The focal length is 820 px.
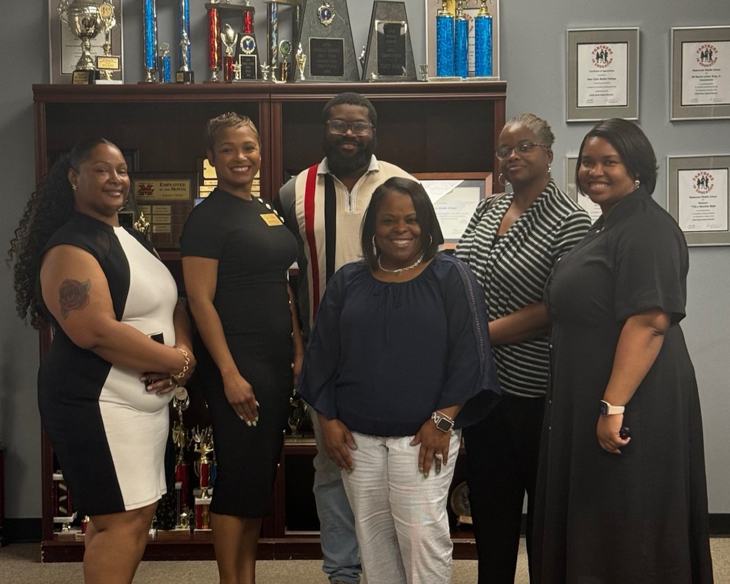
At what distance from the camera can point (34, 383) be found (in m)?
3.50

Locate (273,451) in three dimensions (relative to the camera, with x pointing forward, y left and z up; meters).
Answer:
(2.45, 0.27, -0.48)

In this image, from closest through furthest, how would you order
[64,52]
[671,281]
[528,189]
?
[671,281] < [528,189] < [64,52]

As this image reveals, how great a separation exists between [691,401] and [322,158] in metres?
1.93

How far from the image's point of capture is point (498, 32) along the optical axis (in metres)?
3.36

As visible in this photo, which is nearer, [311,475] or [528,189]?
[528,189]

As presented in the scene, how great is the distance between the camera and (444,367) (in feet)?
6.85

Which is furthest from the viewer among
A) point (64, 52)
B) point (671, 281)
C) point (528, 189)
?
point (64, 52)

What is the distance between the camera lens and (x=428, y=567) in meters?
2.08

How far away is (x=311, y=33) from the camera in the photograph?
322cm

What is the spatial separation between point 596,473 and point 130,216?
6.59ft

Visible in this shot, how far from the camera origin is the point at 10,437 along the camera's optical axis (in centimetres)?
349

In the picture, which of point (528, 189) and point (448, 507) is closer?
point (528, 189)

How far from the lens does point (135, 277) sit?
2.14 m

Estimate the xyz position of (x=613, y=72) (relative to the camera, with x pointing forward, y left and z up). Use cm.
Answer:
(338, -103, 91)

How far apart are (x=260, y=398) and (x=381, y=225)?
0.66 m

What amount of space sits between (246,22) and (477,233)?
4.90 ft

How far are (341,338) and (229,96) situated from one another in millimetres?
1389

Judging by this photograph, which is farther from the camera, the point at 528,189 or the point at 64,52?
the point at 64,52

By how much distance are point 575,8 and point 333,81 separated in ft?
3.51

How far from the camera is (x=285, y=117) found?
3424 millimetres

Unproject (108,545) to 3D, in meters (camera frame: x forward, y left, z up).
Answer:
(2.13, 0.67, -0.66)

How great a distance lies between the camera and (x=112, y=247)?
2.13 m
